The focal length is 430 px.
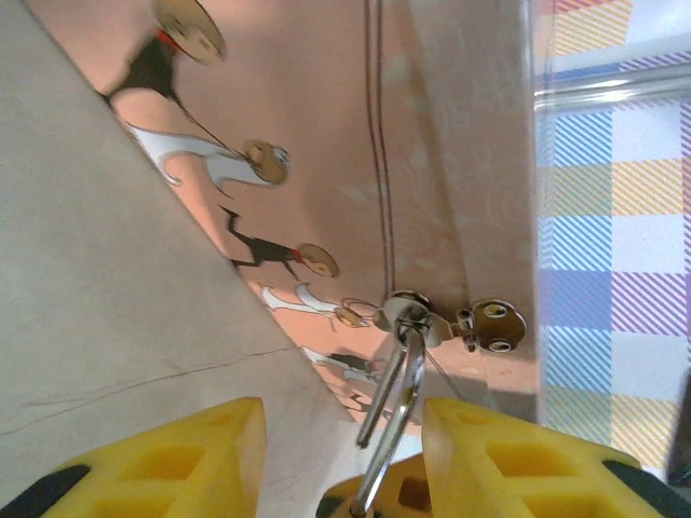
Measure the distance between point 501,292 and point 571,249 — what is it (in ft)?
2.149

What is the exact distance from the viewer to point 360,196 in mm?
84

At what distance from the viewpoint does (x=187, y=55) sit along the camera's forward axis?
7.3cm

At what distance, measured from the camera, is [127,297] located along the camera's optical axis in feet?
0.322

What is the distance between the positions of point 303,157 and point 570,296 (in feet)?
2.184

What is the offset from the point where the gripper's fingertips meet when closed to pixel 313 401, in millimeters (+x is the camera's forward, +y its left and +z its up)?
(83, 11, -24)

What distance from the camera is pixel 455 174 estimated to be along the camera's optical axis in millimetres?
70

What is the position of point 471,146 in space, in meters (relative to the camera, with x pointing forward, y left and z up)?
(0.065, -0.020, 0.017)

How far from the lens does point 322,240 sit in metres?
0.101

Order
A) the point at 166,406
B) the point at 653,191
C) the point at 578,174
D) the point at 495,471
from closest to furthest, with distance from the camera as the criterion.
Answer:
the point at 495,471, the point at 166,406, the point at 653,191, the point at 578,174

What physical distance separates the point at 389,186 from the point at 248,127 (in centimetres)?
2.9

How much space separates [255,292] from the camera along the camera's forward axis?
0.139 meters

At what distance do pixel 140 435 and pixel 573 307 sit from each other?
68.2cm

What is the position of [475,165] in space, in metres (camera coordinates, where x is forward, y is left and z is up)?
(0.067, -0.022, 0.015)

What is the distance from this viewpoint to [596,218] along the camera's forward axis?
64.9cm

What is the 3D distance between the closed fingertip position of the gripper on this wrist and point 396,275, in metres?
0.035

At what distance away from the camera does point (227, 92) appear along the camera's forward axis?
3.01 inches

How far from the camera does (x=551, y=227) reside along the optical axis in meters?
0.675

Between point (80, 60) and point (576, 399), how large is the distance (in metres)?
0.693

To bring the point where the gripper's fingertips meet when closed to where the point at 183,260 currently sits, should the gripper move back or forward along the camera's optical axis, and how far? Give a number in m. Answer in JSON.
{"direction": "forward", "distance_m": 0.020}

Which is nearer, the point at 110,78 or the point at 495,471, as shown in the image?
the point at 495,471

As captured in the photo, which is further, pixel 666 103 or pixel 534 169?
pixel 666 103

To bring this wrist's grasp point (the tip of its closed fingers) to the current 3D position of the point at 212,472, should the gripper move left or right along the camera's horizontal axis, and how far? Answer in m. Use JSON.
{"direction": "left", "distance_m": 0.019}

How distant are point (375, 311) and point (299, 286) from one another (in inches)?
0.93

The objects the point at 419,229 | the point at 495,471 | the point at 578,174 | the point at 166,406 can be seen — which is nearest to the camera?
the point at 495,471

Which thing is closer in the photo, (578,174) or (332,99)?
(332,99)

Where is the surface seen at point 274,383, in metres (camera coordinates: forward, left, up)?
(0.152, 0.023, -0.044)
